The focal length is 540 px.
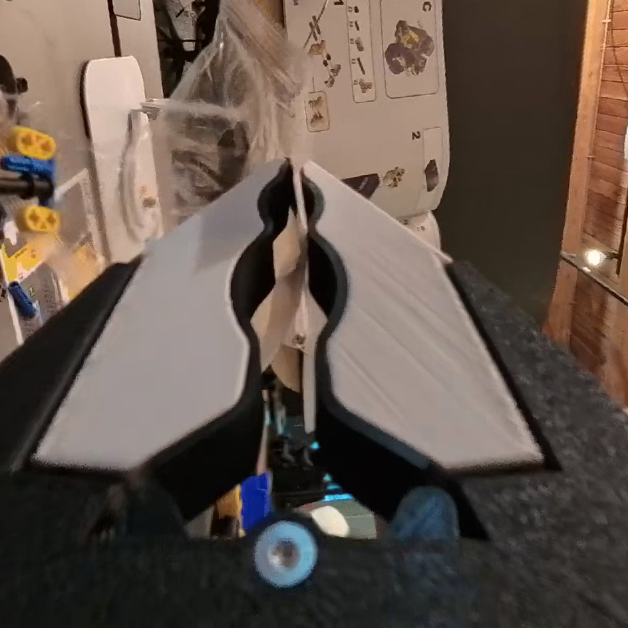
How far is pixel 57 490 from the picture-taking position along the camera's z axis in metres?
0.066

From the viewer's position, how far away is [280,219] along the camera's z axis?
117 mm

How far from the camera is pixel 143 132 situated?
0.459 metres

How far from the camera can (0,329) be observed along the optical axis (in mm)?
250

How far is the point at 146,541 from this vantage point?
0.058m

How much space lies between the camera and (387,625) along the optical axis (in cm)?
5.4

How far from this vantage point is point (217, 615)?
5.4cm

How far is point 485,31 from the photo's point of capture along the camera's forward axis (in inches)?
15.20
